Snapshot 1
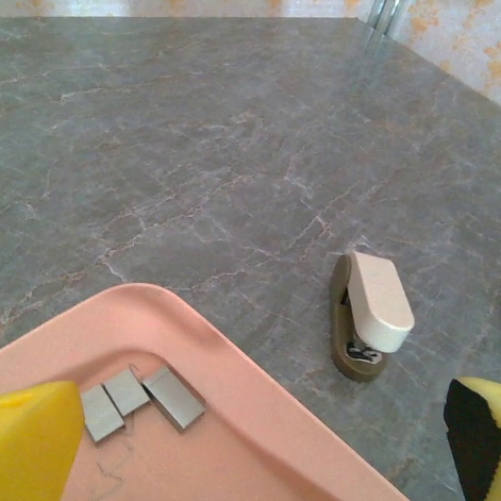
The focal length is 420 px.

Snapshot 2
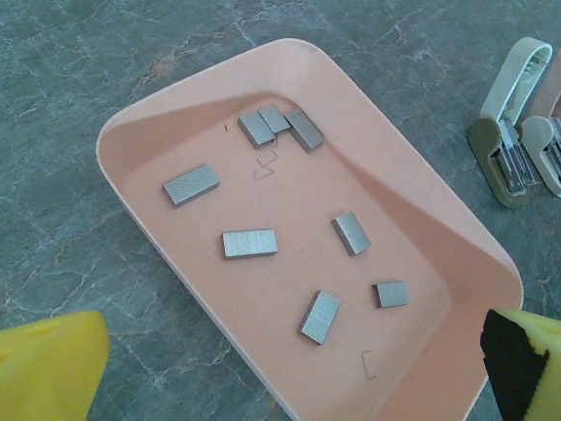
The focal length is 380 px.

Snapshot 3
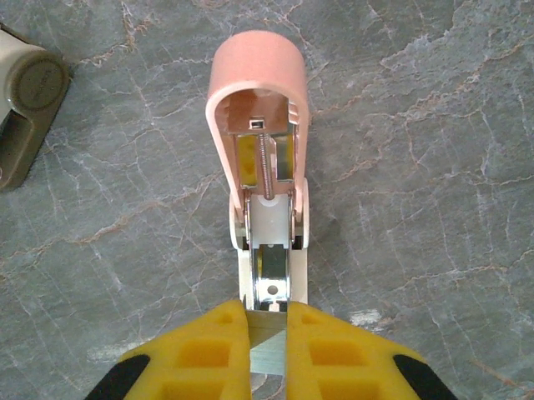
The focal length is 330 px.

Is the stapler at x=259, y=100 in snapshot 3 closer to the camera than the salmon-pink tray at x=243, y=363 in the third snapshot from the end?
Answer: yes
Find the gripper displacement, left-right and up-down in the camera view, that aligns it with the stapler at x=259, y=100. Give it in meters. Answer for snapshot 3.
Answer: 0.003 metres to the left, then 0.061 metres up
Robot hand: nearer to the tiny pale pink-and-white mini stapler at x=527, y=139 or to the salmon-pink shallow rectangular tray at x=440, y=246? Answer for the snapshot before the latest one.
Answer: the salmon-pink shallow rectangular tray
